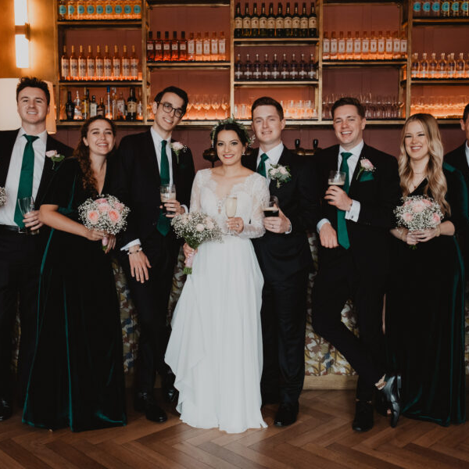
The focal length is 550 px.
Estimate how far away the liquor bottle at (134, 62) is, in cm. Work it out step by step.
Edges: (134, 45), (134, 80)
True size ≈ 36.6 cm
Size in pixels = 80 − 45 = 35 px
Depth = focal length × true size ÷ size in pixels = 550 × 36.6 ÷ 35 = 575.1 cm
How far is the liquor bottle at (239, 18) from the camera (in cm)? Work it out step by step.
Edges: (238, 2), (238, 37)
True size ≈ 36.7 cm
Size in pixels = 37 − 2 = 35 px
Depth = focal length × true size ÷ size in pixels = 550 × 36.7 ÷ 35 = 576.7 cm
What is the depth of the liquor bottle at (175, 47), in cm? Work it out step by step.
Edges: (175, 31), (175, 60)
True size ≈ 31.5 cm
Size in pixels = 60 − 31 = 29 px
Depth = focal length × true size ÷ size in pixels = 550 × 31.5 ÷ 29 = 597.4 cm
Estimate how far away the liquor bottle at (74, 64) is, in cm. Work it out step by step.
Edges: (74, 45), (73, 80)
True size ≈ 36.5 cm
Size in pixels = √((74 − 73)² + (80 − 45)²) = 35 px
Depth = focal length × true size ÷ size in pixels = 550 × 36.5 ÷ 35 = 573.6 cm
